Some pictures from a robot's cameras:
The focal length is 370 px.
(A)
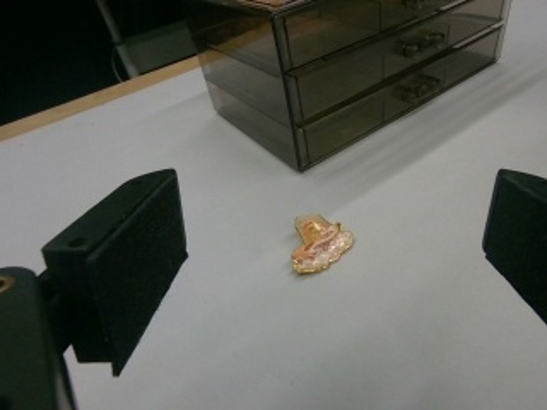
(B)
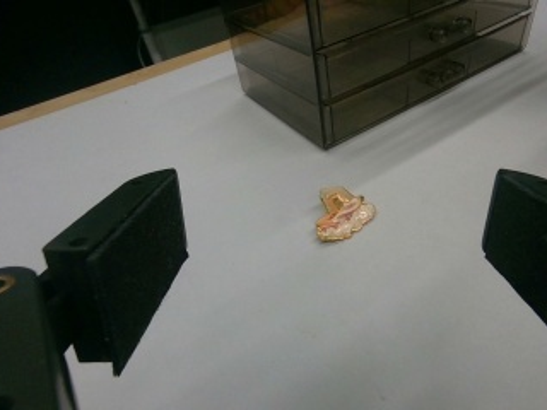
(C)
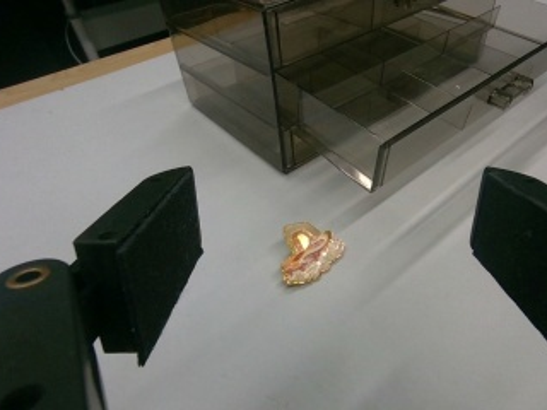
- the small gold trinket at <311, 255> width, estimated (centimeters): 2.6
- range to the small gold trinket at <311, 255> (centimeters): 19.3
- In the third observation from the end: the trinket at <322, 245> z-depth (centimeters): 20.1
